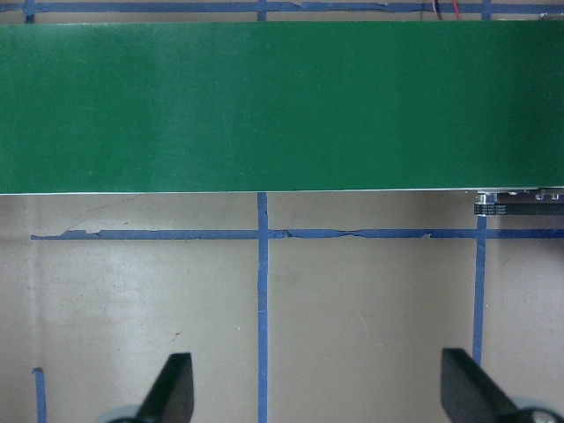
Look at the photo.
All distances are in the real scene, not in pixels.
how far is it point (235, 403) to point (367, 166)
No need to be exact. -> 302 mm
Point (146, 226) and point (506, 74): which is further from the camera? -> point (146, 226)
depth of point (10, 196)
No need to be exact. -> 439 mm
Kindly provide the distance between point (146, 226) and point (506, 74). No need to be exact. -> 384 mm
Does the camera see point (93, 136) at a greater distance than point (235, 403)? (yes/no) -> no
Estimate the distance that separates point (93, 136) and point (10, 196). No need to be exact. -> 159 mm
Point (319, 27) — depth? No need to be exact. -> 358 mm
